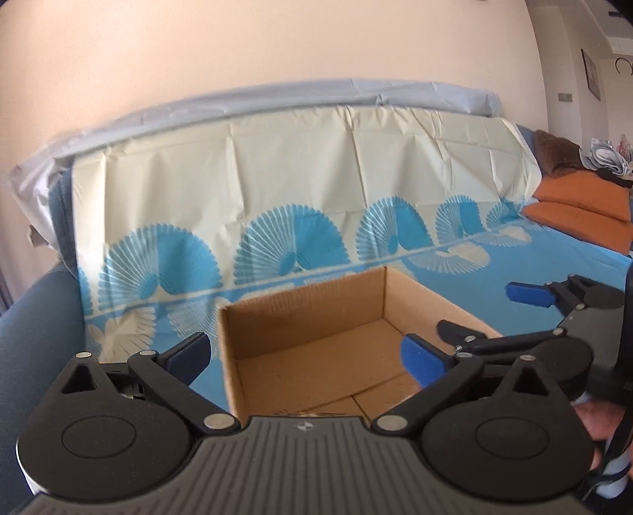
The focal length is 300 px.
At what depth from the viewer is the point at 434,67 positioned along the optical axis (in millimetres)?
888

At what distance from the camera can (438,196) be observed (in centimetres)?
83.5

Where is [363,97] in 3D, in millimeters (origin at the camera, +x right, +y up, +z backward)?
(163, 486, -745)

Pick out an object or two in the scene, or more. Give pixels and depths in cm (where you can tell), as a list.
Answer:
- open cardboard box (304, 317): 44.5 cm
- blue armrest (35, 317)

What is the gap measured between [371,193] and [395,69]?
538 millimetres

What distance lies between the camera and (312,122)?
684mm

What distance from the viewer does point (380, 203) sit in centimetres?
74.5

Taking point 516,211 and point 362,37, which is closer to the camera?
point 362,37

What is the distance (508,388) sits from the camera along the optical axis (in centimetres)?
6.4

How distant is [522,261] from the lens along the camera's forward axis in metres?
0.675

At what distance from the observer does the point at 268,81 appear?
736 mm

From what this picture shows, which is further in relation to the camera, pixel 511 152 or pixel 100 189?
pixel 511 152

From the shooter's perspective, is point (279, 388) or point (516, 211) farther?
point (516, 211)

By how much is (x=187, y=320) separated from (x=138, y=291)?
11.1cm

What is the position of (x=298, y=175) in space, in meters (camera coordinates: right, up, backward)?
(-0.022, 0.207, -0.662)

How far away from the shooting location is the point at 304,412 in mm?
339

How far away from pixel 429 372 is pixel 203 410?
3.58 inches

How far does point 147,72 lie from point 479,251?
1.095m
